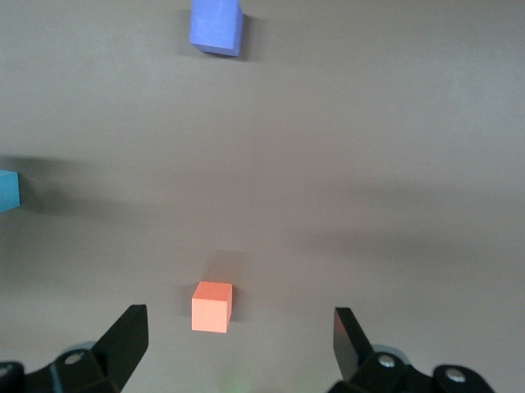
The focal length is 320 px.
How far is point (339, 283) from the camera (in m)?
0.574
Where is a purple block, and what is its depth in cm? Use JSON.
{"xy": [217, 24], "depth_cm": 41.3}
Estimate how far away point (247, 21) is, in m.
0.467
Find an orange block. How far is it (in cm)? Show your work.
Pixel: (211, 306)
Endpoints: (210, 331), (213, 281)
Apparent size = √((213 - 210)² + (331 - 281)²) = 50 px
Physical size ≈ 8.5 cm
Distance from the camera = focal length × physical size / apparent size = 320 × 8.5 / 50 = 54.4 cm
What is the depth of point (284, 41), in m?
0.472
